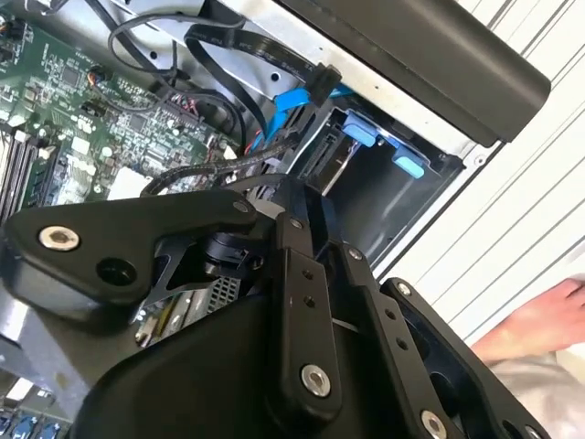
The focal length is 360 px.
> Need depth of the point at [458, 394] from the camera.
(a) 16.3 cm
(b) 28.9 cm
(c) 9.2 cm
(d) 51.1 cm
(c)
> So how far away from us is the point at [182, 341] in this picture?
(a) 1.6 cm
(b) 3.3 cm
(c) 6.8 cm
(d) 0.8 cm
(c)
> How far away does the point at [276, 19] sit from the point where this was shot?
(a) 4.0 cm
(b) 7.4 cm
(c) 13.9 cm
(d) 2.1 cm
(c)
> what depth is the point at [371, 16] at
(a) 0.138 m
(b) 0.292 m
(a)
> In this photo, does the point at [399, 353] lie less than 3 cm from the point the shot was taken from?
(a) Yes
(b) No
(b)
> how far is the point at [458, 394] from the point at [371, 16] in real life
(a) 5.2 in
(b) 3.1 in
(a)
